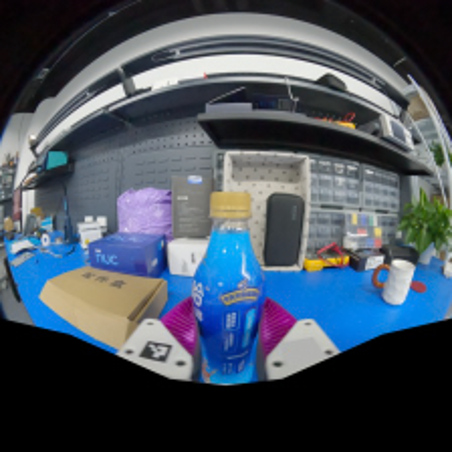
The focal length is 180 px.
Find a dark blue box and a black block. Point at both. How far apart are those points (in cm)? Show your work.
Dark blue box: pixel (128, 255), depth ≈ 36.4 cm
Black block: pixel (283, 231), depth ≈ 48.8 cm
Gap across the image ≈ 39.8 cm
Depth gap = 48.8 - 36.4 = 12.4 cm
Distance = √(gap across the image² + depth gap²) = √(39.8² + 12.4²) = 41.7 cm
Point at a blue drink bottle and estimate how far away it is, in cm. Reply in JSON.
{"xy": [229, 299], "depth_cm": 9.9}
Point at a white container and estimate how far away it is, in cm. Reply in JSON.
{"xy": [186, 257], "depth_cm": 46.6}
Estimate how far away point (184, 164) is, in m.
0.744
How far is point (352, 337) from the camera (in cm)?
18.7
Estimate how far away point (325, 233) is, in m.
0.569
